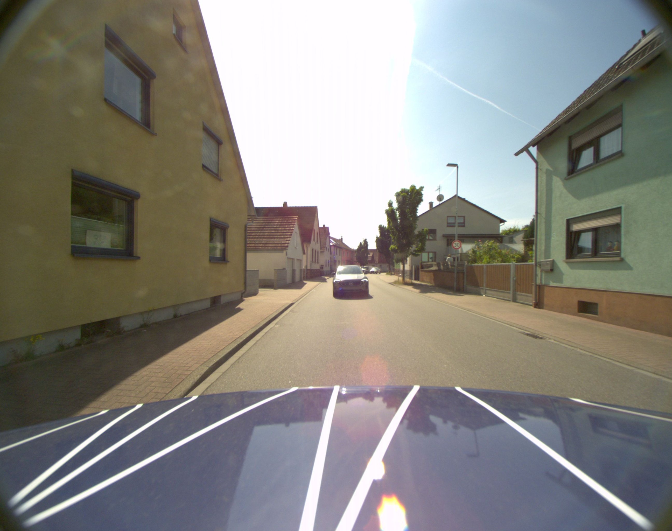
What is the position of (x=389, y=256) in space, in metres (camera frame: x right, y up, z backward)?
(11.63, 2.71, -53.21)

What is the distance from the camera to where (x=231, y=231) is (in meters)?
8.87

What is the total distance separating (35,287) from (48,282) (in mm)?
156

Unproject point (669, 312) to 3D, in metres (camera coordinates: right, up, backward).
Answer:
(6.99, -0.92, -4.98)

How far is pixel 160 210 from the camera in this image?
5.54 m

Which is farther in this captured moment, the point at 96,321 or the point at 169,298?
the point at 169,298

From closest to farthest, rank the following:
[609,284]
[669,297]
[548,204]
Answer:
[669,297] < [609,284] < [548,204]

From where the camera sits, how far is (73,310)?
3.81 m

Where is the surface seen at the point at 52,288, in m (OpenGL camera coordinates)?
(-4.28, -0.31, -3.54)

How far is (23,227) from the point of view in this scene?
336 centimetres

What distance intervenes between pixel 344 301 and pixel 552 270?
780cm

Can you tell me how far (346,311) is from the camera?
8915mm

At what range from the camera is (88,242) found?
4.11 metres

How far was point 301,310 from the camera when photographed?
9171mm

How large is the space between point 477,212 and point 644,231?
968 inches

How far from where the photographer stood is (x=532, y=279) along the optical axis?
29.9 feet

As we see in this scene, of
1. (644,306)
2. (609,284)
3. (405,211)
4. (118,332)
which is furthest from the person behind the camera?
(405,211)

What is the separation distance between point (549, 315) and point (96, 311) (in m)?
12.2

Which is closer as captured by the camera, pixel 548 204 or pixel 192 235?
pixel 192 235

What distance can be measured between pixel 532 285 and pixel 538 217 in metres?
2.61

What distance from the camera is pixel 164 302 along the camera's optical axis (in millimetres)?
5679

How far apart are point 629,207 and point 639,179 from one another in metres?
0.64

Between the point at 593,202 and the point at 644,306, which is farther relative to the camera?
the point at 593,202
